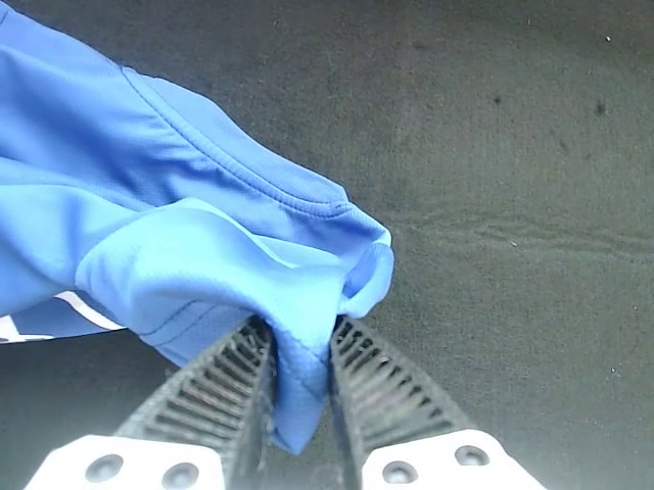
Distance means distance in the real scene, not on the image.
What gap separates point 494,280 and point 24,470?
26.0 centimetres

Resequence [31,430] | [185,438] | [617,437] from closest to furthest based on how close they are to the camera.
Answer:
[185,438] → [31,430] → [617,437]

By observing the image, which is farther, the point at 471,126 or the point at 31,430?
the point at 471,126

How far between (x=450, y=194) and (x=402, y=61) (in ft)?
0.305

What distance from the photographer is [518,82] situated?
1.039 ft

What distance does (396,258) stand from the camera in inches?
10.59

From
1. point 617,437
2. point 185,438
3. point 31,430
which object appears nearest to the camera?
point 185,438

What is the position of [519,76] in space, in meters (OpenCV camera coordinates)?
(0.135, -0.110, 0.318)

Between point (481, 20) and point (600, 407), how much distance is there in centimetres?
26.0

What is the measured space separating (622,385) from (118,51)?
35.4 cm

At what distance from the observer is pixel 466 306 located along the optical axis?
27.0 centimetres

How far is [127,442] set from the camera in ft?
0.254

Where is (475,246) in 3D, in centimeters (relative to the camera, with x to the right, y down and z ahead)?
(9.3, 0.5, 28.1)

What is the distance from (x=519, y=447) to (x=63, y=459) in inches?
9.80

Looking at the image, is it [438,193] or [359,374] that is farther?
[438,193]

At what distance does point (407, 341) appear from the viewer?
0.258 metres

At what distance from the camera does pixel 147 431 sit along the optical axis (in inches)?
3.24

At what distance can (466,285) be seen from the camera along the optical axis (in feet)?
0.898

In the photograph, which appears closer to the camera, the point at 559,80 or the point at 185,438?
the point at 185,438

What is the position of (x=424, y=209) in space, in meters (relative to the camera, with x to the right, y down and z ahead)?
(0.062, -0.017, 0.280)

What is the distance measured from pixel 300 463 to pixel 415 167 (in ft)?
0.585

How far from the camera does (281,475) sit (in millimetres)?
230

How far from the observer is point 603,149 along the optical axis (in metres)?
0.317
